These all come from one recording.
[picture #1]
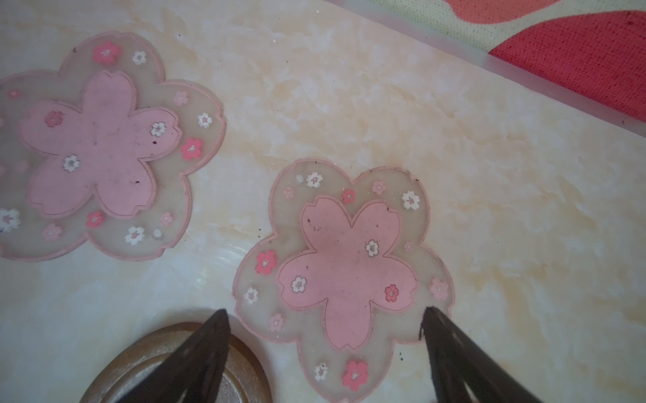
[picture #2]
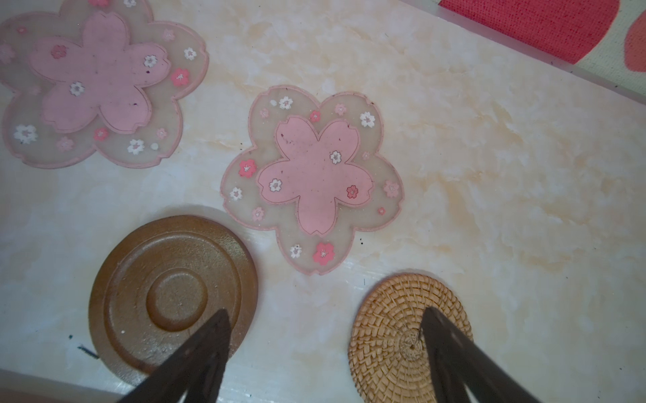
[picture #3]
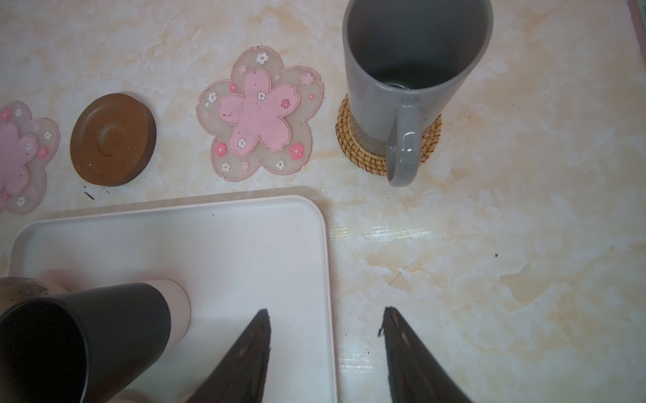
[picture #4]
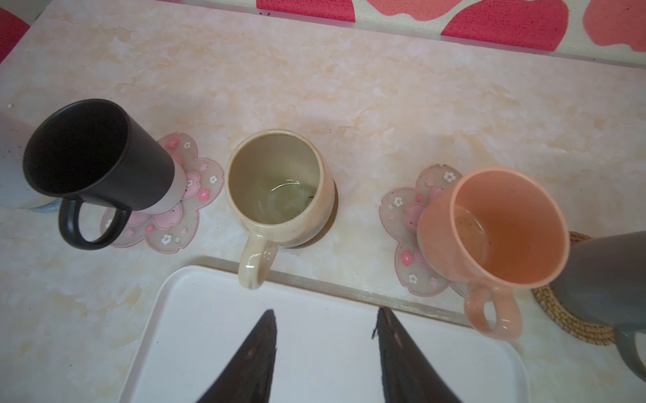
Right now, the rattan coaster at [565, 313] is 297 mm from the gripper tips.
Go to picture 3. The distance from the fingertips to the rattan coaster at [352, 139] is 182 mm.
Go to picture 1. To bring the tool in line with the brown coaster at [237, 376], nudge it left.
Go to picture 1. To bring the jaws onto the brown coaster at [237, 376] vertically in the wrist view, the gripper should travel 65 mm down.
